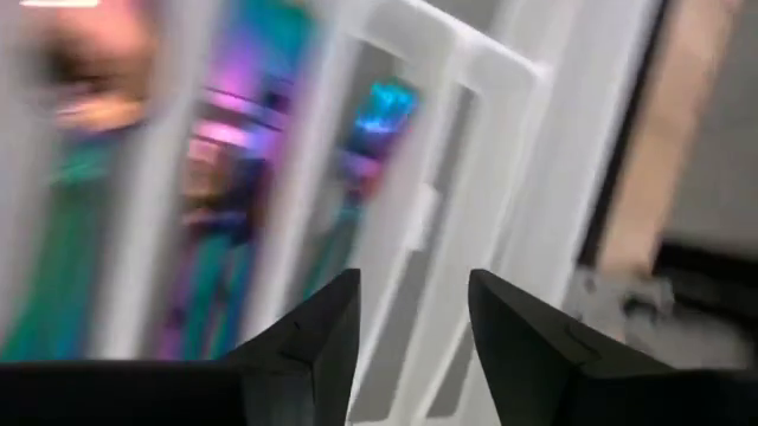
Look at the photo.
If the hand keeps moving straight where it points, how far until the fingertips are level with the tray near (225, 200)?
84 millimeters
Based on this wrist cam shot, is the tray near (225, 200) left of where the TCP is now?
yes
